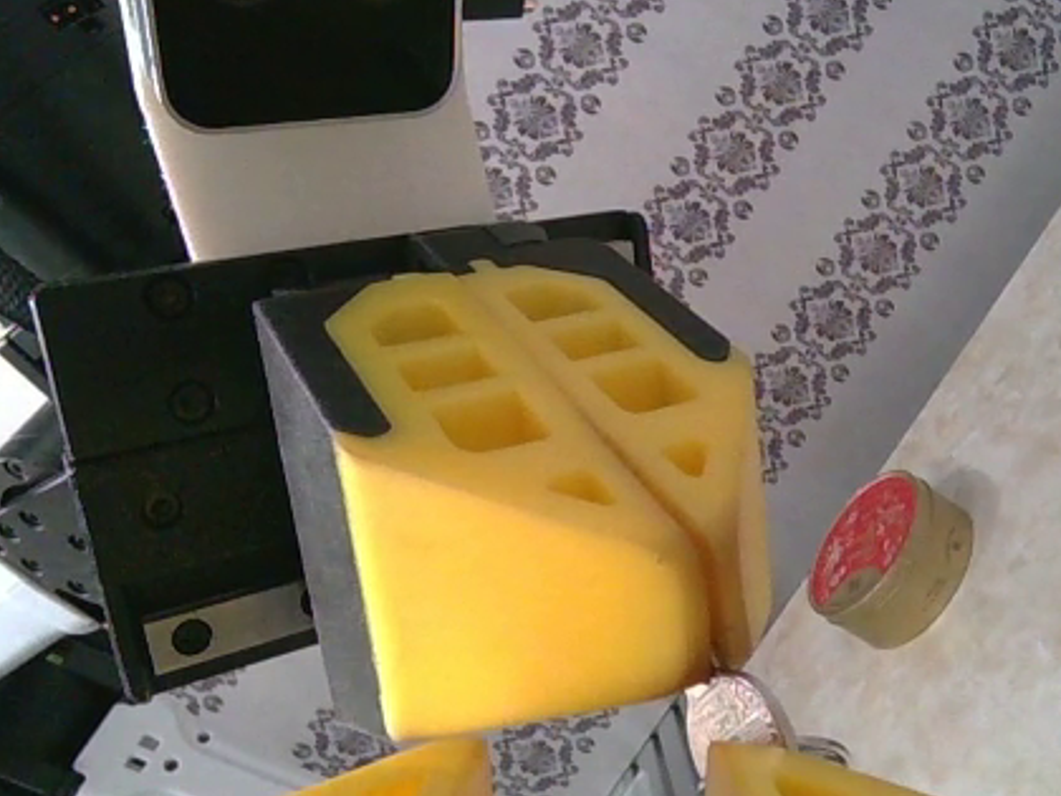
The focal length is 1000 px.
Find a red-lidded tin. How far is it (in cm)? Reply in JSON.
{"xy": [887, 557], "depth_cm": 54.4}
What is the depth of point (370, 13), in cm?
13.6
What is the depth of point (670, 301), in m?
0.131
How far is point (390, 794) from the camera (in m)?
0.078
